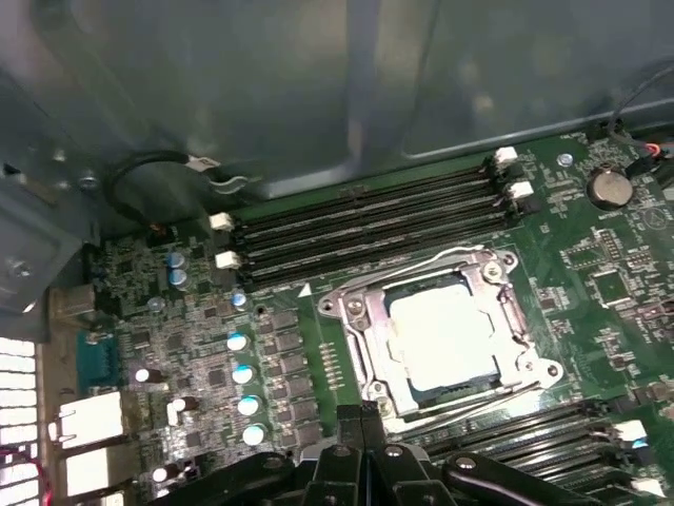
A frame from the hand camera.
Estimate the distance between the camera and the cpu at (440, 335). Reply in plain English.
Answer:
Relative to the camera, the cpu at (440, 335) sits at a depth of 191 millimeters.
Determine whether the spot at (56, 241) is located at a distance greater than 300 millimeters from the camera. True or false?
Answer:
false
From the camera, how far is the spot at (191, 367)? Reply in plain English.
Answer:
The z-distance from the camera to the spot at (191, 367) is 195 millimeters.
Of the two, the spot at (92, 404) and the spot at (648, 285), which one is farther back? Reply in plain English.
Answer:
Of the two, the spot at (92, 404) and the spot at (648, 285), the farther is the spot at (648, 285).
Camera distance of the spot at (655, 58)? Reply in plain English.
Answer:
The range from the camera to the spot at (655, 58) is 192 millimeters.
